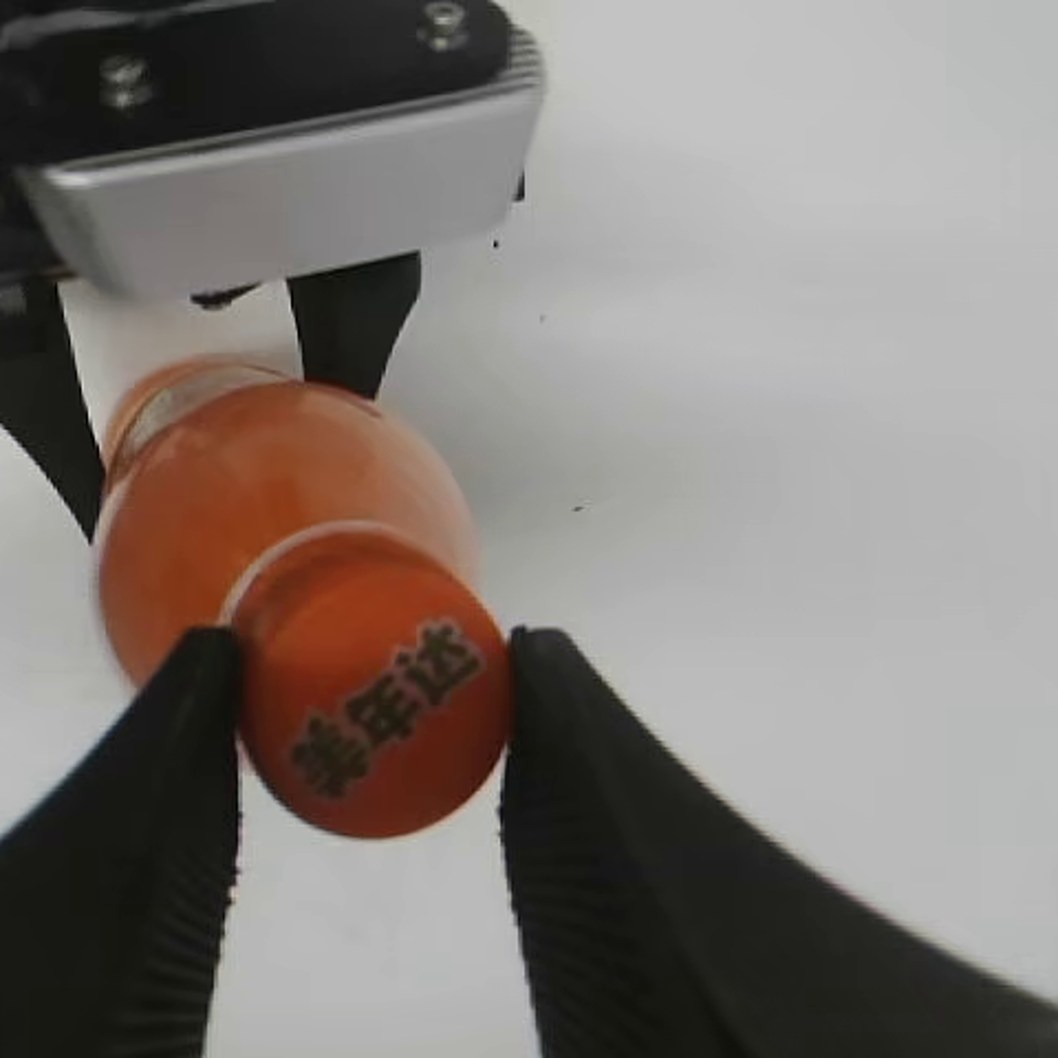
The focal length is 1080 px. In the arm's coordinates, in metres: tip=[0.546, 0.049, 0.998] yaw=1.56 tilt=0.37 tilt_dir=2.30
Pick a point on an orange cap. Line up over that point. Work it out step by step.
Orange cap: at (378, 695)
Spot straight below the gripper: (375, 714)
Error right in the image ≈ -0.002 m
Error up in the image ≈ 0.005 m
Image right, in the arm's axes = (cos(yaw), sin(yaw)) = (cos(1.56), sin(1.56)) = (0.011, 1.000)
Image up, in the arm's axes = (-sin(yaw), cos(yaw)) = (-1.000, 0.011)
Move = error right · image right + error up · image up = -0.002 · (0.011, 1.000) + 0.005 · (-1.000, 0.011) = (-0.005, -0.002) m
New position = tip + move = (0.546, 0.049) + (-0.005, -0.002) = (0.541, 0.047) m
Distance to move = √((-0.005)² + (-0.002)²) = 0.005 m
Already lined up (within 0.02 m)? 0.005 < 0.02, so yes
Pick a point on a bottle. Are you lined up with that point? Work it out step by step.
Bottle: at (276, 508)
Spot straight below the gripper: (375, 714)
Error right in the image ≈ -0.005 m
Error up in the image ≈ 0.019 m
Image right, in the arm's axes = (cos(yaw), sin(yaw)) = (cos(1.56), sin(1.56)) = (0.011, 1.000)
Image up, in the arm's axes = (-sin(yaw), cos(yaw)) = (-1.000, 0.011)
Move = error right · image right + error up · image up = -0.005 · (0.011, 1.000) + 0.019 · (-1.000, 0.011) = (-0.019, -0.005) m
New position = tip + move = (0.546, 0.049) + (-0.019, -0.005) = (0.527, 0.044) m
Distance to move = √((-0.019)² + (-0.005)²) = 0.01965 m
Lined up (within 0.02 m)? 0.01965 < 0.02, so yes
